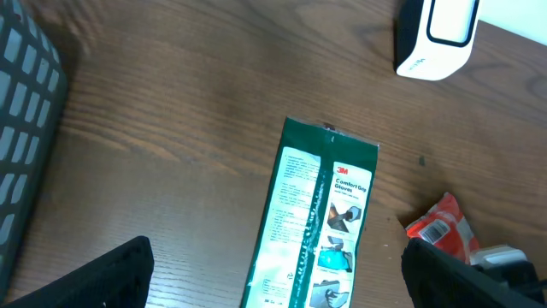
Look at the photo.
[request] Sweeping your eyes across the image from right to left, which do you reach first, the red bar wrapper or the pale green packet at (x=302, y=265)?
[reply] the red bar wrapper
[request] Which side of the pale green packet at (x=302, y=265), left or right in the camera view, faces away from the red bar wrapper?
[reply] left
